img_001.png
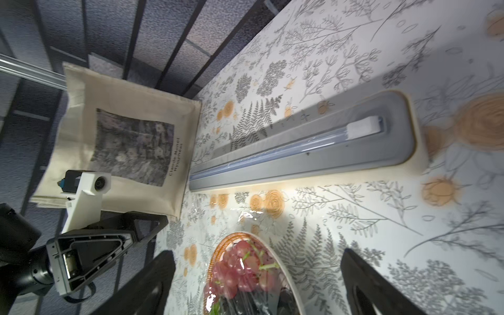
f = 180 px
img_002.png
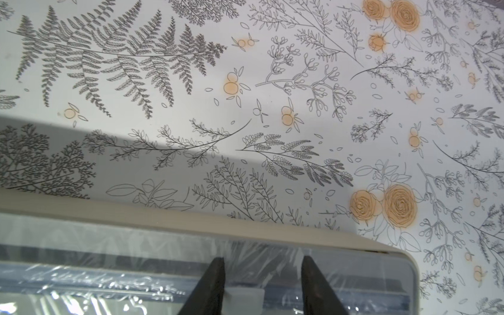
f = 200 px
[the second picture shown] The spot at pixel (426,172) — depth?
20.2 cm
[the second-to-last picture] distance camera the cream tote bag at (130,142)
41.2 cm
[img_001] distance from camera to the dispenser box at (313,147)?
16.0 cm
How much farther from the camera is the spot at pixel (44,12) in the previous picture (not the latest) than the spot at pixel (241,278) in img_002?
30.0 cm
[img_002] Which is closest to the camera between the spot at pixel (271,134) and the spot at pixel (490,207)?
the spot at pixel (271,134)
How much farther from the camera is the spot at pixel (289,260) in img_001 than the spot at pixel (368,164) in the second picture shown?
3.7 cm
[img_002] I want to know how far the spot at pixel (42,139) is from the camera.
15.4 cm
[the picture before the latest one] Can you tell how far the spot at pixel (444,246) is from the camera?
13.2 cm
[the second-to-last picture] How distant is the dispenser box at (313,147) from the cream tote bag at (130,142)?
42.7 cm
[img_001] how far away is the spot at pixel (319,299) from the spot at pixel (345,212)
9.4 cm
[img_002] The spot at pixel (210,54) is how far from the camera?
18.2 cm
